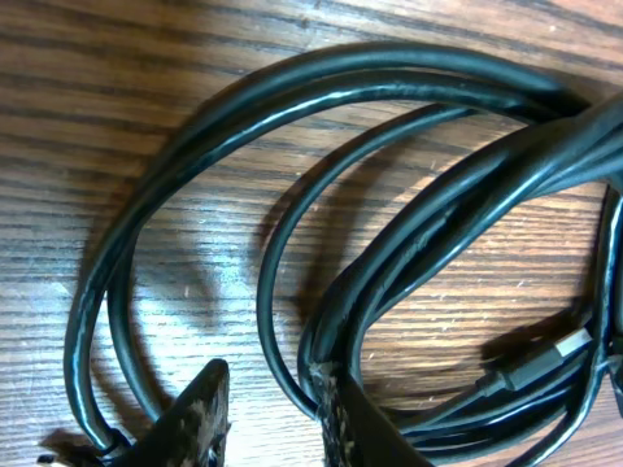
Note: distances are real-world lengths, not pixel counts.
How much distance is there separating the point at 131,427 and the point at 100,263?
57 mm

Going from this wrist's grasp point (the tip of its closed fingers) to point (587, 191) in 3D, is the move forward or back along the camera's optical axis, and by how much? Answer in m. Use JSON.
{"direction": "forward", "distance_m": 0.018}

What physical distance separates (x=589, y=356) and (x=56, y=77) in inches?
6.33

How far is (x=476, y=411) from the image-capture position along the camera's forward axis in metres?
0.14

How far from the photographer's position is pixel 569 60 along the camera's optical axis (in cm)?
9.0

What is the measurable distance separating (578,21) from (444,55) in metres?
0.03

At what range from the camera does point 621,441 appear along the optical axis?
0.731 ft

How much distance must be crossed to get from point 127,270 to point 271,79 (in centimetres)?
4.8

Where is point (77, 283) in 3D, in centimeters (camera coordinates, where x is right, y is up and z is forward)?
(-4.9, -1.0, 8.4)

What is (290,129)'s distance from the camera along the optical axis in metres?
0.08

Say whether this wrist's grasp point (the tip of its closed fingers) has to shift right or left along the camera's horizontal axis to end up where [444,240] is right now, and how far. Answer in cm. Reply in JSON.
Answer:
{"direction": "right", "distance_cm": 3.4}

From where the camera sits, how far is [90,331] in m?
0.09

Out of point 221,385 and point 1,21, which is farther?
point 221,385

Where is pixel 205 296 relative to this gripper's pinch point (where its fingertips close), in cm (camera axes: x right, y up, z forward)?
(-1.6, 2.0, 0.0)

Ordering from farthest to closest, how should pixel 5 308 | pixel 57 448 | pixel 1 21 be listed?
pixel 57 448, pixel 5 308, pixel 1 21

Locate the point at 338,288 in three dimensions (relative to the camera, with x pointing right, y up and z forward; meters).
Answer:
(0.006, -0.012, 0.094)

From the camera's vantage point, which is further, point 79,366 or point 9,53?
point 79,366

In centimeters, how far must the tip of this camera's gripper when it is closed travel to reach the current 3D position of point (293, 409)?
4.0

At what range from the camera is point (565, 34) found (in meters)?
0.09

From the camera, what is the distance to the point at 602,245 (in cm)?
12.4

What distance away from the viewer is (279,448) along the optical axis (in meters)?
0.14

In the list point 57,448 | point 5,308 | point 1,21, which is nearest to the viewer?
point 1,21

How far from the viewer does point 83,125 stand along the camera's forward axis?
0.07 m

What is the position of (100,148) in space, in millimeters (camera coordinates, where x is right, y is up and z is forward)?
(-37, 15, 71)

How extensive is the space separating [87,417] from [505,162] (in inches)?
4.29

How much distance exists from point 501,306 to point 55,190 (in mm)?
122
